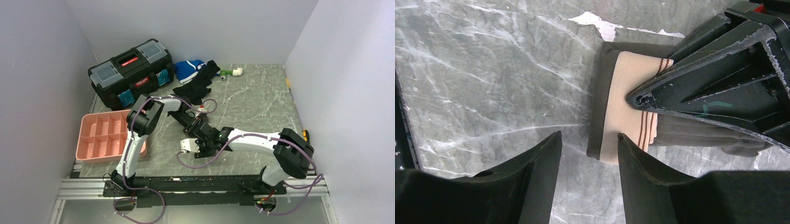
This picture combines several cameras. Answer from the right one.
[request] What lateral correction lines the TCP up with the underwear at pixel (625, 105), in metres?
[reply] 0.027 right
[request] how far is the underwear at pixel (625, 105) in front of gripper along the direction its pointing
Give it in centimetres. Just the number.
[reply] 1.6
